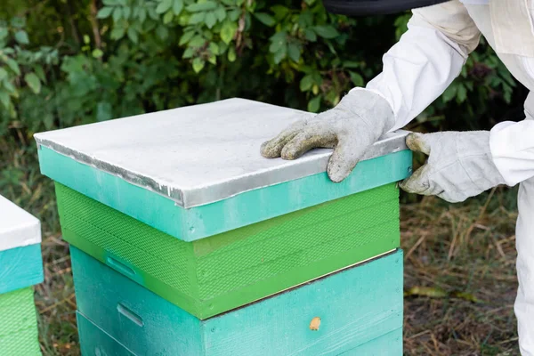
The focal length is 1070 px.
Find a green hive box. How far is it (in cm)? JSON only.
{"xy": [217, 203], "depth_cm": 165.4}
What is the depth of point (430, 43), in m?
1.99
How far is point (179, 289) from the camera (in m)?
1.73
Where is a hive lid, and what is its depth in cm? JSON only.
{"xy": [198, 149], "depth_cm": 183.2}
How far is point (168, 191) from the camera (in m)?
1.64
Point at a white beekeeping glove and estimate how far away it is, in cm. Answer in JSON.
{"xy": [336, 133], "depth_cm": 181.0}
